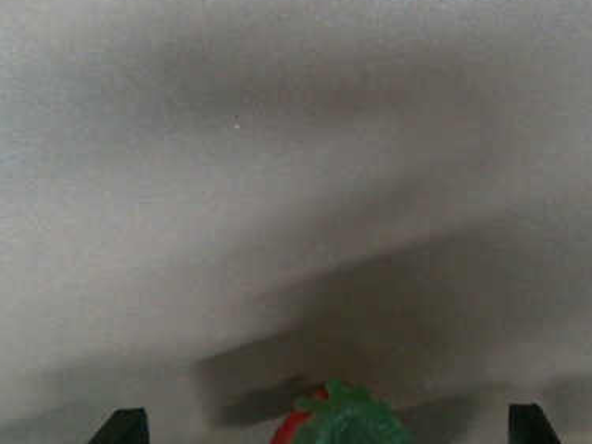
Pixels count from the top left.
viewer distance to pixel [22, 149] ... 6 inches.
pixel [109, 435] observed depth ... 6 inches.
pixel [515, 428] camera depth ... 5 inches.
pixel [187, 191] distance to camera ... 6 inches.
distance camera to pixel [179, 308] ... 6 inches.
